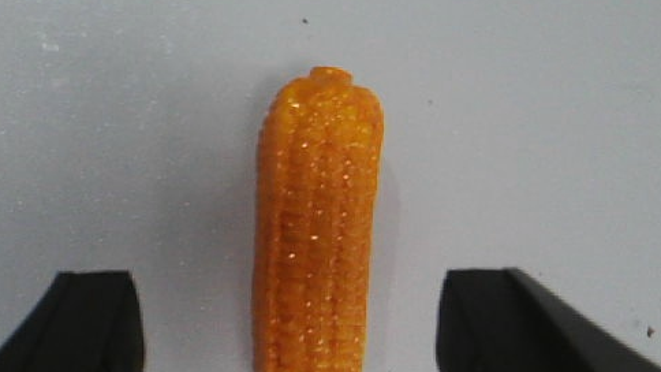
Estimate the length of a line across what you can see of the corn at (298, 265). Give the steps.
Actual size ≈ 4.0 cm
Edges: (255, 262), (368, 271)
Size in pixels = √((368 − 255)² + (271 − 262)²) = 113 px
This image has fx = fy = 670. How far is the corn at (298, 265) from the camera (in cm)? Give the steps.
Depth = focal length × actual size / size in pixels = 670 × 4.0 / 113 = 23.7 cm
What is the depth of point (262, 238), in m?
0.236
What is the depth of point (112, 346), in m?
0.092
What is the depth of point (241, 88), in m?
0.283
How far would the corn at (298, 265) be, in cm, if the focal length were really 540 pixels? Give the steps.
Depth = focal length × actual size / size in pixels = 540 × 4.0 / 113 = 19.1 cm
